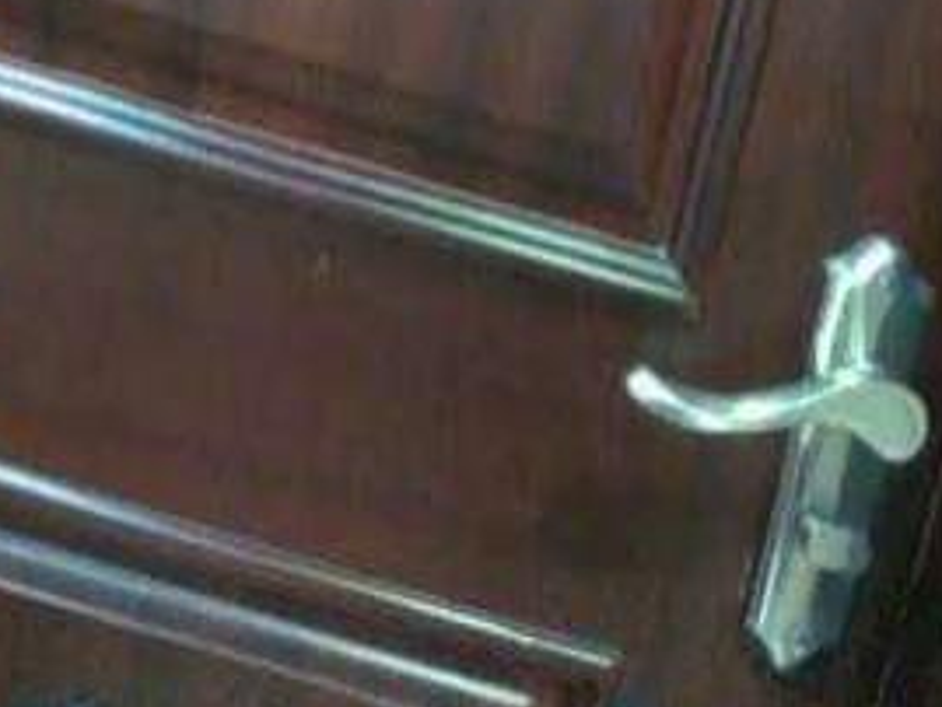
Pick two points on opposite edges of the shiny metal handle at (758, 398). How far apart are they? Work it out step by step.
True span ≈ 11.4 cm
Edge pixels: (628, 378), (925, 424)
Apparent span = √((925 - 628)² + (424 - 378)²) = 301 px
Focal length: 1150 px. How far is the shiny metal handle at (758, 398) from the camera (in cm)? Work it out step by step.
Depth = focal length × true span / apparent span = 1150 × 11.4 / 301 = 43.6 cm
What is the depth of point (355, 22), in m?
0.477
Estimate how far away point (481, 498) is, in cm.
50.5
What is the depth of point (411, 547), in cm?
51.1
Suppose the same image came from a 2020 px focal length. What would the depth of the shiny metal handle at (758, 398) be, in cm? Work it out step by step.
Depth = focal length × true span / apparent span = 2020 × 11.4 / 301 = 76.5 cm
